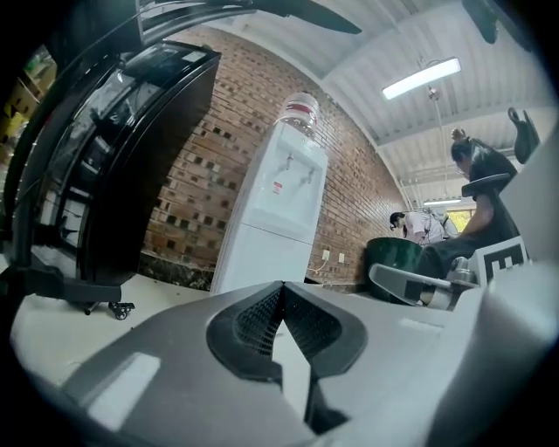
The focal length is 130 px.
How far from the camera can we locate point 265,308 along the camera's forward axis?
8.3 centimetres

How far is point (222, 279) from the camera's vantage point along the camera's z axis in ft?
1.11

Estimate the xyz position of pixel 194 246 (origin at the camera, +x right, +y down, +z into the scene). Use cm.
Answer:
(-45.4, 13.6, 61.2)

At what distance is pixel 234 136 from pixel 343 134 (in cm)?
138.2

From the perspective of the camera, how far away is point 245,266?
367 millimetres

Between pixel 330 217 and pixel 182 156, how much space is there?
119.5 cm

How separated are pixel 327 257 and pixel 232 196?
36.74 inches

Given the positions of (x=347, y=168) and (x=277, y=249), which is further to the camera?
(x=347, y=168)

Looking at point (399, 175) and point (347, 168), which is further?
point (399, 175)

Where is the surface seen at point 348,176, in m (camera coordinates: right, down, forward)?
(0.763, -0.501, 1.358)

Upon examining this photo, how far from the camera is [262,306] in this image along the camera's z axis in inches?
3.14

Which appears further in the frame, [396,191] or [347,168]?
[396,191]

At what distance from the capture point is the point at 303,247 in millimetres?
478

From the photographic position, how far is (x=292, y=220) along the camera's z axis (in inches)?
16.62

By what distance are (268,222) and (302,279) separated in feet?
0.86

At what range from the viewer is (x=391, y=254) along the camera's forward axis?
1.15m

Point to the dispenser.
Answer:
[280,209]

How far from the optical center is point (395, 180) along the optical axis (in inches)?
102.51
